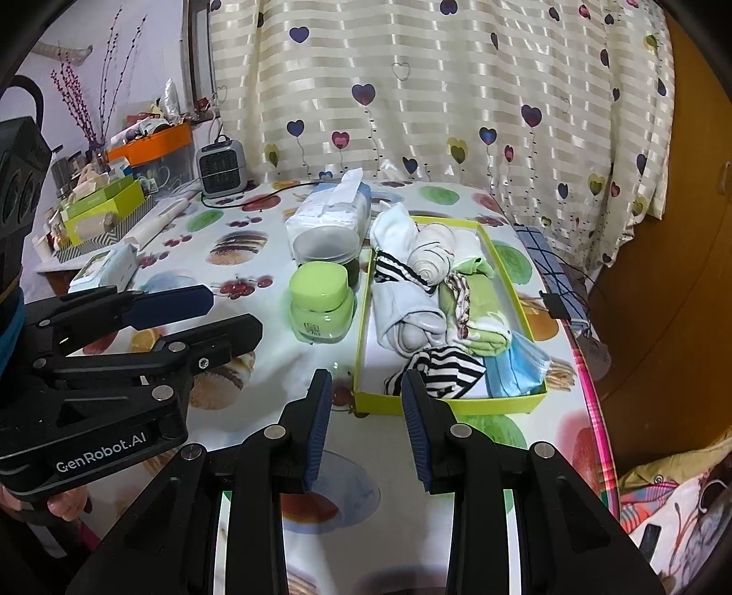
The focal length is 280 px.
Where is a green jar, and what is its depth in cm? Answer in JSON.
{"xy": [320, 302], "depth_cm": 22.5}
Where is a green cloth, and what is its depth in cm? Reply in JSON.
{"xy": [481, 311], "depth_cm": 22.2}
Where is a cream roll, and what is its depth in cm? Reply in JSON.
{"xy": [433, 258], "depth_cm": 27.2}
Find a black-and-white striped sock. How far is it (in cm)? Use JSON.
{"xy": [446, 369], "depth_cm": 19.5}
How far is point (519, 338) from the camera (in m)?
0.211
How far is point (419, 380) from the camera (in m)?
0.109
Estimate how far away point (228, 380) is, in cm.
22.9
